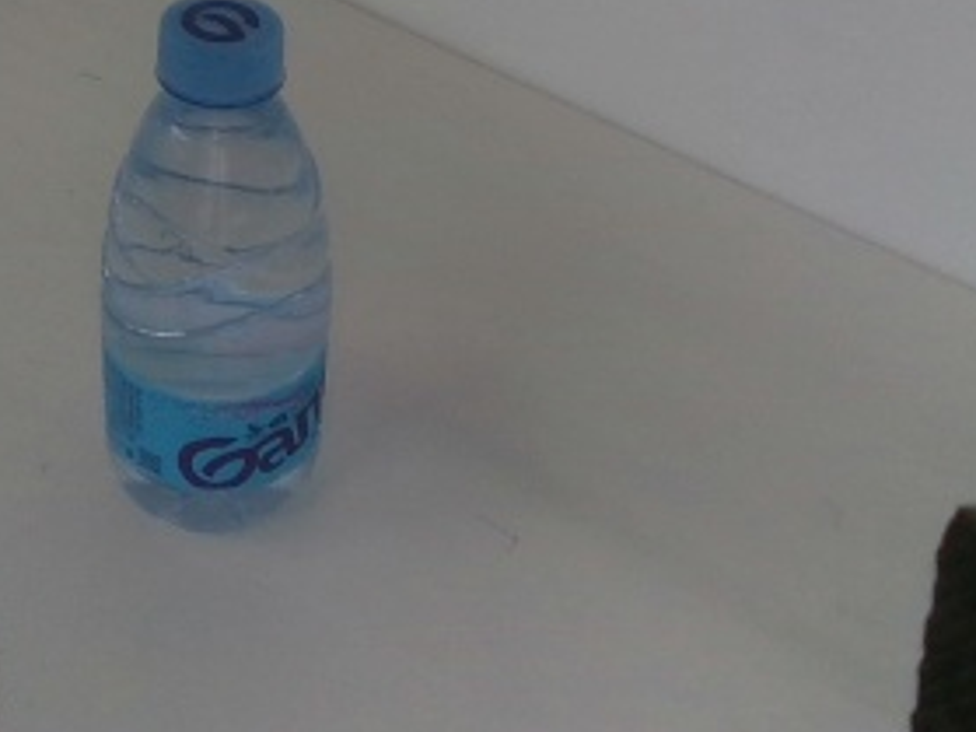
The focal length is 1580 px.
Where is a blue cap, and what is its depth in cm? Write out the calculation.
Position in the image: (222, 36)
Opposite edges: (159, 50), (281, 50)
Size in pixels = 281 − 159 = 122 px
Real size ≈ 3.0 cm
Depth = focal length × real size / size in pixels = 1580 × 3.0 / 122 = 38.9 cm
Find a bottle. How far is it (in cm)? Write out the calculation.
Position in the image: (215, 246)
Opposite edges: (103, 264), (327, 264)
Size in pixels = 327 − 103 = 224 px
Real size ≈ 6.0 cm
Depth = focal length × real size / size in pixels = 1580 × 6.0 / 224 = 42.3 cm
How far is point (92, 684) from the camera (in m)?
0.436
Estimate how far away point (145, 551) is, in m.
0.472
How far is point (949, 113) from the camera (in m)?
0.575
